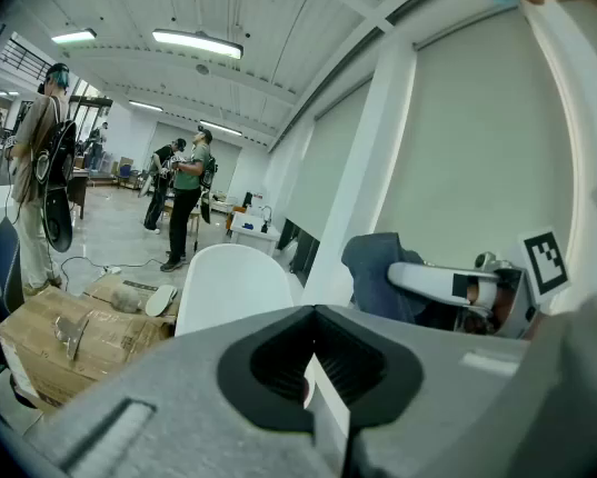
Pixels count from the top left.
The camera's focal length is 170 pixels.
Not the pixel distance, the real one: how far is the bathtub @ (227, 284) from the cloth @ (378, 272) (meters)?
=> 1.42 meters.
Not the pixel distance, the real one: how far is the point at (467, 280) from the point at (211, 110) (meters)?
=> 5.17 meters.
Not the pixel distance, the real one: how far is the point at (338, 148) from the point at (420, 97) (meters)?
=> 0.85 meters.
Not the pixel distance, the real one: how far is the point at (186, 105) from the point at (172, 244) (meters)?
=> 3.82 meters.
How much further from the lens than the bathtub @ (227, 284) is the point at (186, 105) (meters)?
=> 1.77 meters.
Which has the larger depth value, the point at (228, 110) or the cloth @ (378, 272)?
=> The point at (228, 110).
